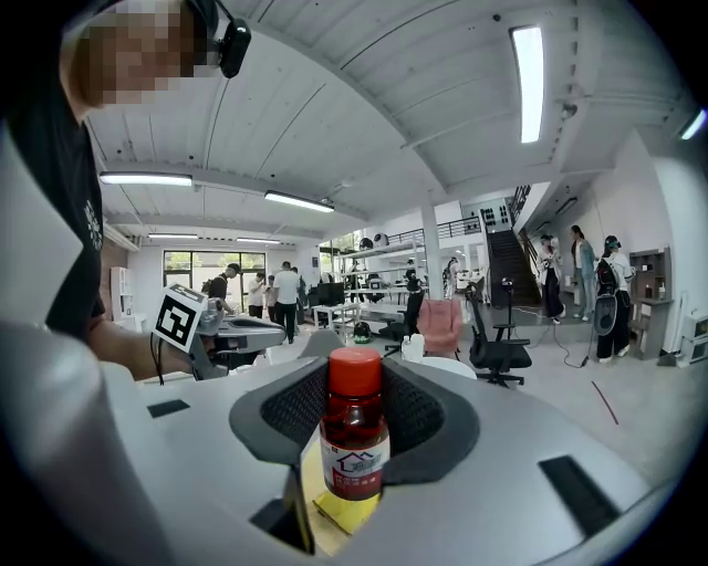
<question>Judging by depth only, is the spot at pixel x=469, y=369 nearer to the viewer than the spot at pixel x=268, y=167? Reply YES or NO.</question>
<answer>YES</answer>
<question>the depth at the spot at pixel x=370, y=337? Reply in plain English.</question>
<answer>That's 3.22 m.</answer>
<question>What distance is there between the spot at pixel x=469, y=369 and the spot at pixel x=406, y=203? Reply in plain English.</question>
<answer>Somewhere around 3.32 m.</answer>
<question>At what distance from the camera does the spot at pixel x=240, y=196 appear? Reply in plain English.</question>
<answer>About 2.54 m from the camera.</answer>
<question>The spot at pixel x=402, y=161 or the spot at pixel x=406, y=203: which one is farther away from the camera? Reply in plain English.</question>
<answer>The spot at pixel x=406, y=203 is deeper.</answer>
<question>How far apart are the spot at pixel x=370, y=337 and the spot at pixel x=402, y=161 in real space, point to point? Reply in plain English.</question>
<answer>I get 3.10 m.</answer>
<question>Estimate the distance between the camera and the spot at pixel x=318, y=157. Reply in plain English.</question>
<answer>It's roughly 1.93 m from the lens.</answer>
